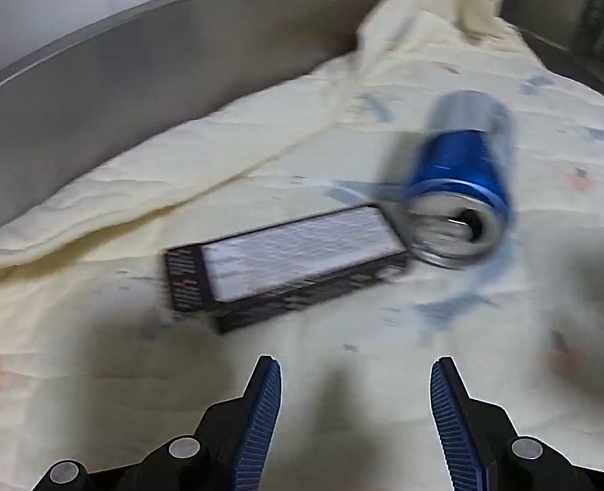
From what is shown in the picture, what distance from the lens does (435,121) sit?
0.780 feet

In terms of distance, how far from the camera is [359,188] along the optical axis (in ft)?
0.894

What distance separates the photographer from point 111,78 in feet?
0.751

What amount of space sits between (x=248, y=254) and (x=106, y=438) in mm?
116

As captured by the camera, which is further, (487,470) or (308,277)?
(308,277)

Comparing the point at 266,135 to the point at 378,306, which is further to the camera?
the point at 266,135

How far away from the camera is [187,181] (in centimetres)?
25.3

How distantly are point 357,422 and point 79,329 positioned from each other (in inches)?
5.99

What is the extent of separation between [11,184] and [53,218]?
0.149ft

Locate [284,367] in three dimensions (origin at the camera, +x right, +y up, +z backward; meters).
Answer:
(-0.009, -0.057, -0.190)

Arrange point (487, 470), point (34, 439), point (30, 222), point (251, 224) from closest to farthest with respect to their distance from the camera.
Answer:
point (487, 470), point (34, 439), point (30, 222), point (251, 224)

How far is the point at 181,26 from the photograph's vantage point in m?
0.247

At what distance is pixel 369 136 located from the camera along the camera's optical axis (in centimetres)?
31.3

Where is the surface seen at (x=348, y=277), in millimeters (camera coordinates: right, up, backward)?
(23, -16, -208)

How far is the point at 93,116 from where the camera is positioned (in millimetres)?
233

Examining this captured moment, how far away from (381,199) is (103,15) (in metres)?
0.224

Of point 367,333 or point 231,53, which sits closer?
point 367,333

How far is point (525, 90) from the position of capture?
1.266ft

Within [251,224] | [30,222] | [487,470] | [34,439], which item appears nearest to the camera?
[487,470]

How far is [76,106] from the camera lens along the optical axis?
220mm

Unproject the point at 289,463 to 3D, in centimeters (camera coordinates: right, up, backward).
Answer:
(-0.7, -9.2, -16.0)

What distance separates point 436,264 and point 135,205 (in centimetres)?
17.7

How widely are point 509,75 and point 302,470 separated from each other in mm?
448
